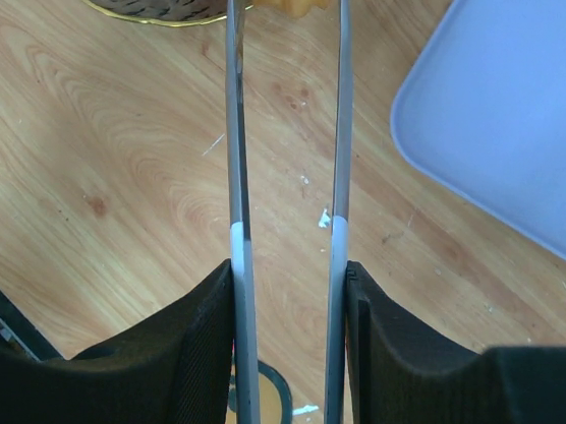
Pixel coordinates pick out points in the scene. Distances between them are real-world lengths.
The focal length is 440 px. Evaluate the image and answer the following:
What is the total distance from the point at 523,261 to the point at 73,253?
32.1 centimetres

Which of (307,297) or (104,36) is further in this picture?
(104,36)

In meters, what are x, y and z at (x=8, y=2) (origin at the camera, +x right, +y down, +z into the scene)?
(-0.210, -0.161, 0.348)

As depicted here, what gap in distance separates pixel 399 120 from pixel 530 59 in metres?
0.083

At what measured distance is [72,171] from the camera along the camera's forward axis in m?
0.343

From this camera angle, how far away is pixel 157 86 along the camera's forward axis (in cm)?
31.9

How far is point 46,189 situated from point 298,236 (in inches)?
8.03

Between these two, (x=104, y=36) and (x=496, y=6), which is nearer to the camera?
(x=496, y=6)

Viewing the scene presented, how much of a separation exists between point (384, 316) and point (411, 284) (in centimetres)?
19.7

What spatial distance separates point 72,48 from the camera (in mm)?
335

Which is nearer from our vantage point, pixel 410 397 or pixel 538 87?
pixel 410 397

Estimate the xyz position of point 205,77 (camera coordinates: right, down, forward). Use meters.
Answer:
(-0.053, -0.093, 0.308)

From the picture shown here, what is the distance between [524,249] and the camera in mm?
258

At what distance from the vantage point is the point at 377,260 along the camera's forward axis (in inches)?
11.18

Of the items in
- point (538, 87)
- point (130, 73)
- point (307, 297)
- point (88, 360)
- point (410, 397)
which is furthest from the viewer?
point (130, 73)

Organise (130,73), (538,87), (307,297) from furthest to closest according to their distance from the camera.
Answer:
(130,73) > (307,297) > (538,87)

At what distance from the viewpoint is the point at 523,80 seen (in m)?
0.250

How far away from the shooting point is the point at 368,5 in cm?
27.5

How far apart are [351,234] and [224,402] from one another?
188mm

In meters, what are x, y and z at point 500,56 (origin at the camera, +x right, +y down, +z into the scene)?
(0.130, -0.093, 0.253)

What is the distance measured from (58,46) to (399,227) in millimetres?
284

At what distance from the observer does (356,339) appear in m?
0.100

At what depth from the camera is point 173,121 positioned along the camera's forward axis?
317 mm
